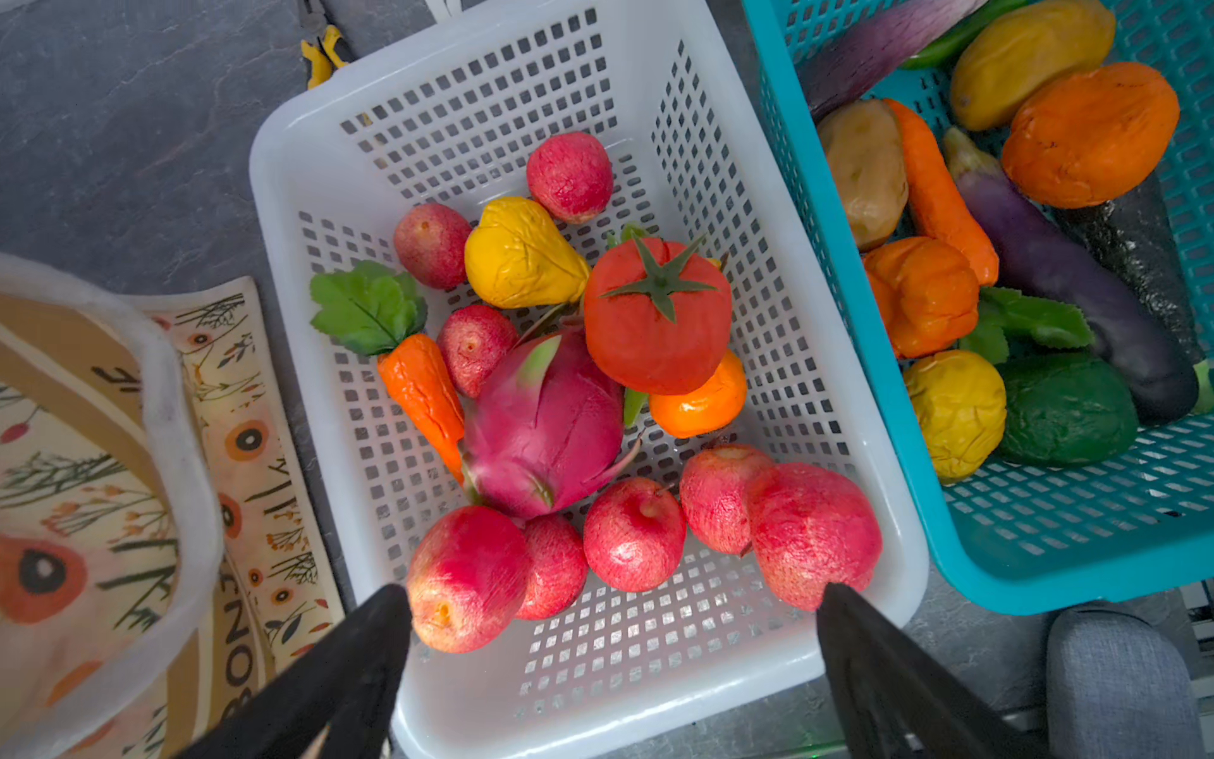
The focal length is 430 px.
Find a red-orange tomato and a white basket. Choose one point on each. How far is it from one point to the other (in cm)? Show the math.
Red-orange tomato: at (655, 354), depth: about 19.3 cm
White basket: at (427, 122), depth: about 26.8 cm
Gap across the image: about 19.5 cm
Depth gap = 26.8 - 19.3 = 7.5 cm
Total distance = sqrt(gap across the image^2 + depth gap^2) = sqrt(19.5^2 + 7.5^2) = 20.9 cm
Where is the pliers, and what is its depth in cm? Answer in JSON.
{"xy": [326, 51], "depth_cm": 35.2}
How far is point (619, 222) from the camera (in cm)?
31.9
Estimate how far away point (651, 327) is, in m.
0.191
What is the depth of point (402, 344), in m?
0.244
